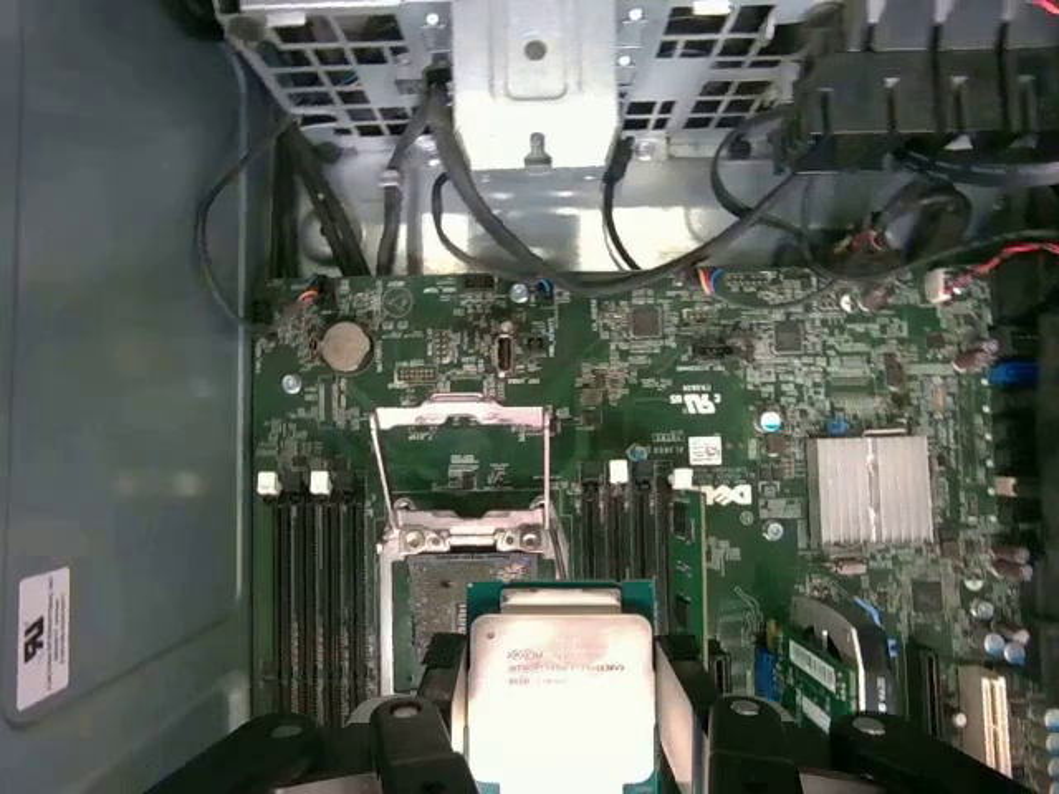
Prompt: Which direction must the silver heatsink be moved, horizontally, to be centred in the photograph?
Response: left

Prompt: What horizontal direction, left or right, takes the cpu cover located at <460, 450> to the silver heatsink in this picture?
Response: right

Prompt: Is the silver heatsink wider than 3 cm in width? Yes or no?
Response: yes

